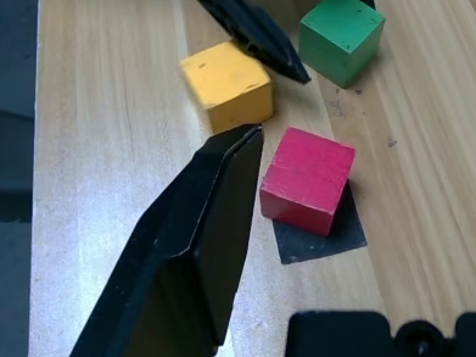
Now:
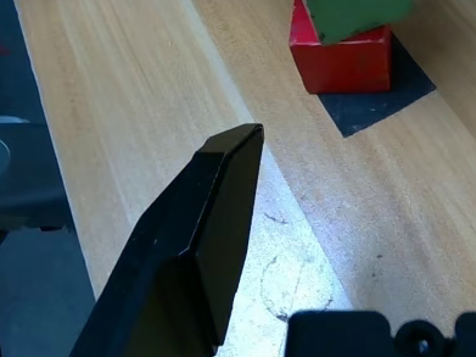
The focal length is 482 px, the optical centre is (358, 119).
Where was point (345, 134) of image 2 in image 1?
[283, 261]
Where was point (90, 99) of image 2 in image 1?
[79, 152]
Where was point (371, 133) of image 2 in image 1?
[304, 267]
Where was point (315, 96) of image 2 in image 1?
[270, 221]
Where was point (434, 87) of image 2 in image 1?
[365, 243]
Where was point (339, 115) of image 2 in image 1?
[283, 243]
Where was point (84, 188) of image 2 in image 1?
[50, 236]
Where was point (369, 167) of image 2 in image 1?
[293, 297]
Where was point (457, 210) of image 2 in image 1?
out of view
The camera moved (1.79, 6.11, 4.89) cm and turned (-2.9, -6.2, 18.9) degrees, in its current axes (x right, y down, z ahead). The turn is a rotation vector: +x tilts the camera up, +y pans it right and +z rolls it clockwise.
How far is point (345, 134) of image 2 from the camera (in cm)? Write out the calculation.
In image 1: (283, 261)
Lens distortion: small
Corrected for the turn = (283, 261) rotated by (2.9, 6.2, -18.9) degrees = (380, 242)
Shift in y = 242 - 134 = 108 px
Pixels from centre = 242 - 119 = 123 px
Depth = (focal length · move down - pixels from centre · move ahead) / shift = (482 · 6.11 - 123 · 4.89) / 108 = (2945.02 - 601.47) / 108 = 2343.55 / 108 = 21.7 cm
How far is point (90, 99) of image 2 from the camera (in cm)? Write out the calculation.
In image 1: (79, 152)
Lens distortion: small
Corrected for the turn = (79, 152) rotated by (2.9, 6.2, -18.9) degrees = (165, 202)
Shift in y = 202 - 99 = 103 px
Pixels from centre = 202 - 119 = 83 px
Depth = (focal length · move down - pixels from centre · move ahead) / shift = (482 · 6.11 - 83 · 4.89) / 103 = (2945.02 - 405.87) / 103 = 2539.15 / 103 = 24.7 cm
